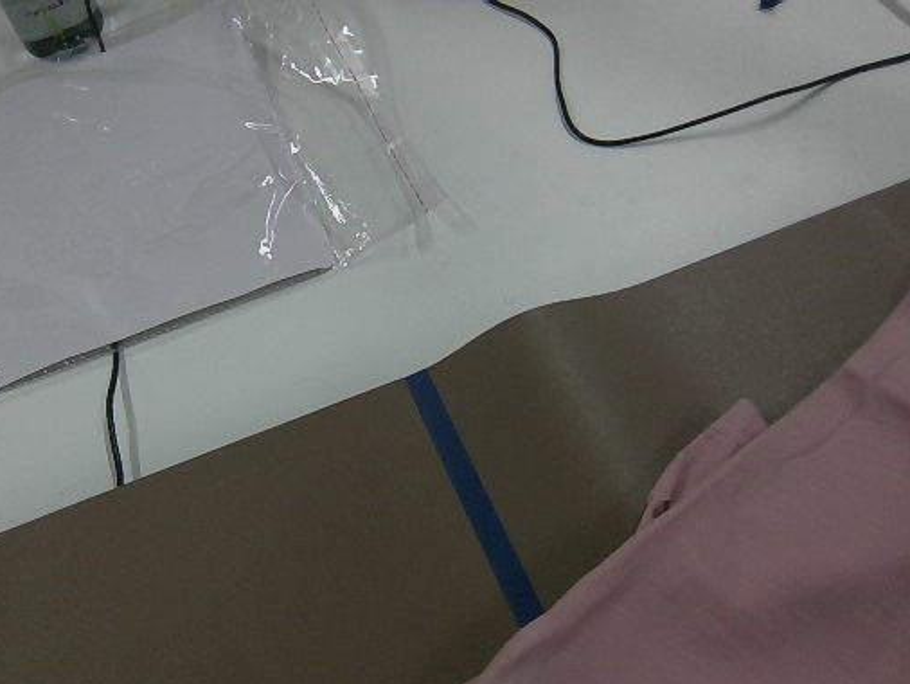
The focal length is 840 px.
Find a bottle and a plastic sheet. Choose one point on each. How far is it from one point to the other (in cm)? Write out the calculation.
Bottle: pixel (51, 27), depth ≈ 66.4 cm
Plastic sheet: pixel (44, 220), depth ≈ 57.0 cm
Difference in the image plane ≈ 18.1 cm
Depth difference = 66.4 - 57.0 = 9.4 cm
Total distance = sqrt(difference in the image plane^2 + depth difference^2) = sqrt(18.1^2 + 9.4^2) = 20.4 cm
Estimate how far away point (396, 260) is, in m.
0.51
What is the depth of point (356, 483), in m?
0.32
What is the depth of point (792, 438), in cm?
29.8
